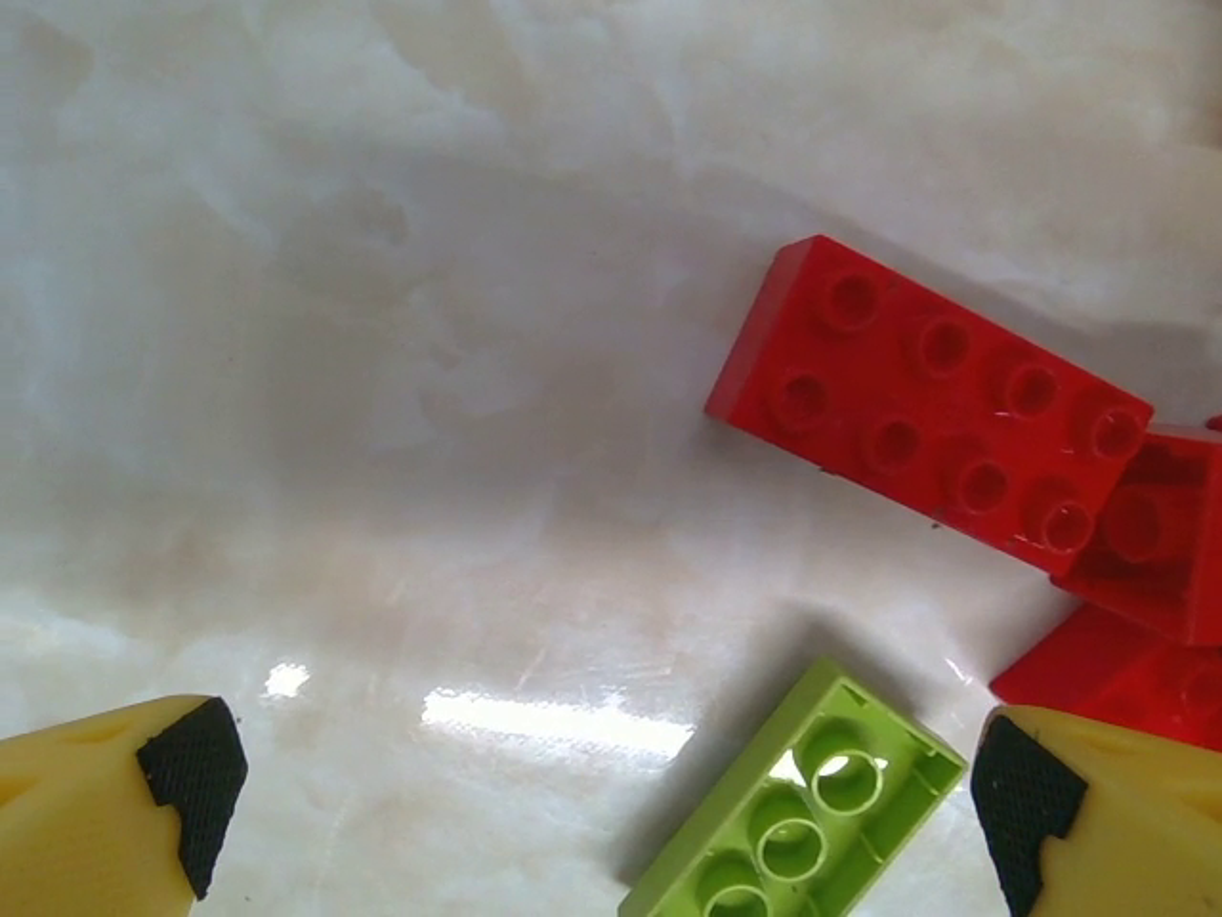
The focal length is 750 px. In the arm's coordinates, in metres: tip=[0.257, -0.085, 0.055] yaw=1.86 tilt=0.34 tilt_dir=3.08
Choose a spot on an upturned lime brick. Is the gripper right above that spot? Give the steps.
Upturned lime brick: pixel (793, 812)
Going straight down, the gripper lands at: (575, 619)
Offset right in the image ≈ 0.038 m
Offset up in the image ≈ -0.033 m
Image right, in the arm's axes = (cos(yaw), sin(yaw)) = (cos(1.86), sin(1.86)) = (-0.285, 0.958)
Image up, in the arm's axes = (-sin(yaw), cos(yaw)) = (-0.958, -0.285)
Move = offset right * image right + offset up * image up = 0.038 * (-0.285, 0.958) + (-0.033) * (-0.958, -0.285) = (0.021, 0.046) m
Goal = tip + move = (0.257, -0.085) + (0.021, 0.046) = (0.278, -0.039) m
Distance to move = sqrt(0.021^2 + 0.046^2) = 0.051 m
Lined up (within 0.02 m)? 0.051 >= 0.02, so no
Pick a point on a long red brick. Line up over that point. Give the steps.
Long red brick: pixel (930, 405)
Going straight down, the gripper lands at: (575, 619)
Offset right in the image ≈ 0.053 m
Offset up in the image ≈ 0.041 m
Image right, in the arm's axes = (cos(yaw), sin(yaw)) = (cos(1.86), sin(1.86)) = (-0.285, 0.958)
Image up, in the arm's axes = (-sin(yaw), cos(yaw)) = (-0.958, -0.285)
Move = offset right * image right + offset up * image up = 0.053 * (-0.285, 0.958) + 0.041 * (-0.958, -0.285) = (-0.054, 0.039) m
Goal = tip + move = (0.257, -0.085) + (-0.054, 0.039) = (0.203, -0.046) m
Distance to move = sqrt((-0.054)^2 + 0.039^2) = 0.067 m
Lined up already (within 0.02 m)? 0.067 >= 0.02, so no
